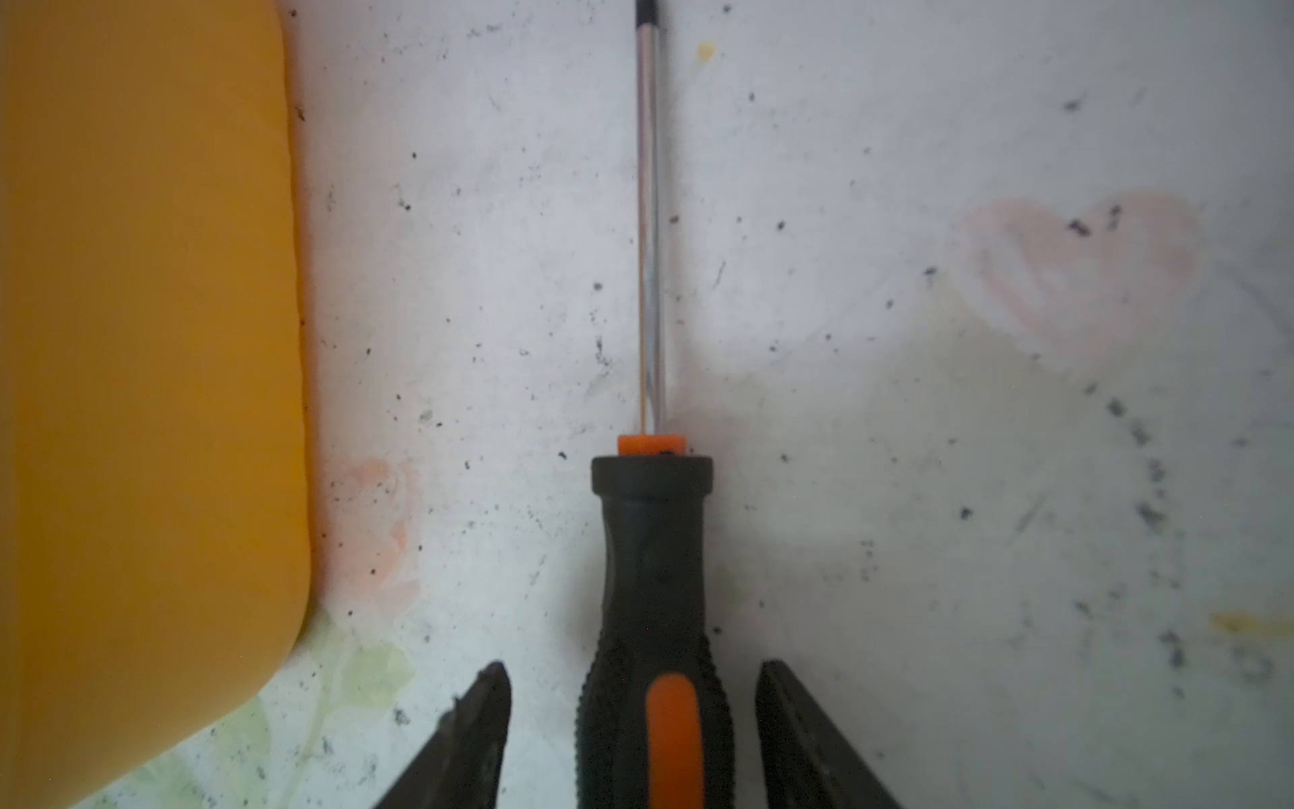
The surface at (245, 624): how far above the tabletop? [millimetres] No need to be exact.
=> Its height is 22 mm.
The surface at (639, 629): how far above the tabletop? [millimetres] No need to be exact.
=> Its height is 23 mm.
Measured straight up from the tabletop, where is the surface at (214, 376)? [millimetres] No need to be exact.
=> Its height is 29 mm.
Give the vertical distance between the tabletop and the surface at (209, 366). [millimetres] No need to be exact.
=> Its height is 29 mm.
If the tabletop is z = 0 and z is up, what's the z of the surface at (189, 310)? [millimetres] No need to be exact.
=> Its height is 33 mm.
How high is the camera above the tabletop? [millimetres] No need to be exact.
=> The camera is at 102 mm.
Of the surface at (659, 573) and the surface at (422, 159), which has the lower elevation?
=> The surface at (422, 159) is lower.
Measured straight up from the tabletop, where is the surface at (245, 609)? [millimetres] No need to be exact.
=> Its height is 22 mm.
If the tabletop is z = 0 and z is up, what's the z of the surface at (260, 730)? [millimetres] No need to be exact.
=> Its height is 0 mm.
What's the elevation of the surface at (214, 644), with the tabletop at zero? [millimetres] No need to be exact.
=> It's 28 mm up.
